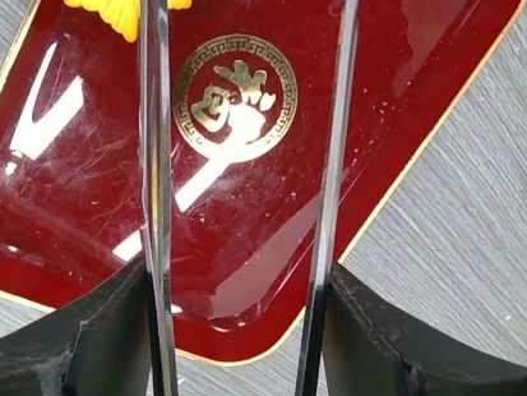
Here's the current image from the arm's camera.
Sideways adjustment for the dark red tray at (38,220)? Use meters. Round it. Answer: Left: 0.09 m.
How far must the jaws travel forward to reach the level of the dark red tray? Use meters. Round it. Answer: About 0.06 m.
